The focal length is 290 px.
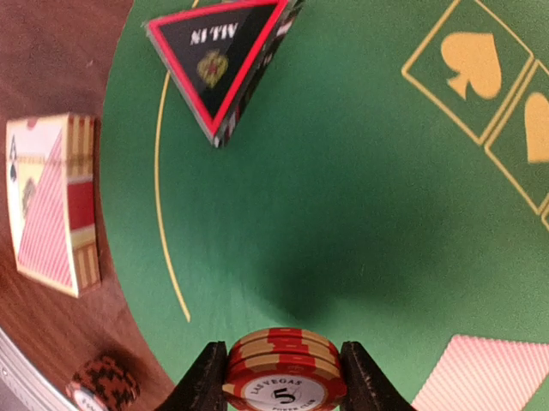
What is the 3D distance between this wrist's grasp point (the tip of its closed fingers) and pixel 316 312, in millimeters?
30

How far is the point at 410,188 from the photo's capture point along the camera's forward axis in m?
0.103

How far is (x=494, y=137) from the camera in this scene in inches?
3.66

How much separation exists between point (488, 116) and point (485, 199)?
0.034 metres

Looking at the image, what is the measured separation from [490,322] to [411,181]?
8.1 cm

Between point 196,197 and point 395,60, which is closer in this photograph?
point 395,60

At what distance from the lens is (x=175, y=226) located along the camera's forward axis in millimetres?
122

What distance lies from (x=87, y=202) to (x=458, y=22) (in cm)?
19.0

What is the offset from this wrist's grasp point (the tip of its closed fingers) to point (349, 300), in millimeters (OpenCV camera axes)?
(28, -15, 22)

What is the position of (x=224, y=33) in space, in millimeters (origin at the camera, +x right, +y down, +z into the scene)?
(-20, -63, 95)

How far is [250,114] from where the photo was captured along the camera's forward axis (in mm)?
109

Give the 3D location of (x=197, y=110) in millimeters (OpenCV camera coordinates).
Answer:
(-30, -35, 101)

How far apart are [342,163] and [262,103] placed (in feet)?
0.125

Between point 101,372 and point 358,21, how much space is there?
22.5 cm

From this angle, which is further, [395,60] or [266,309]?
[266,309]

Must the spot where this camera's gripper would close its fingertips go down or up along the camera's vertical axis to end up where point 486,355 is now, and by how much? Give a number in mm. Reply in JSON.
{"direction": "down", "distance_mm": 23}

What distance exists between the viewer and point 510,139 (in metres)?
0.092

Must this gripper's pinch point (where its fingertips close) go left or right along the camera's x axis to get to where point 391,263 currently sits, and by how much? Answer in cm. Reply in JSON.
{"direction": "right", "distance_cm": 4.3}

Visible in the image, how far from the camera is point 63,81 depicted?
0.409 ft

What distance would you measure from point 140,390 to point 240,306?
113mm

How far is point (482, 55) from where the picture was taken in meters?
0.088

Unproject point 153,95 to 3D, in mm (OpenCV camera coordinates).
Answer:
(-55, -48, 114)

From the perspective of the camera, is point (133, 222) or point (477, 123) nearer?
point (477, 123)

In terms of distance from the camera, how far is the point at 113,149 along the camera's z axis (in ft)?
0.399

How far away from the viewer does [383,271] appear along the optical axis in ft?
0.359
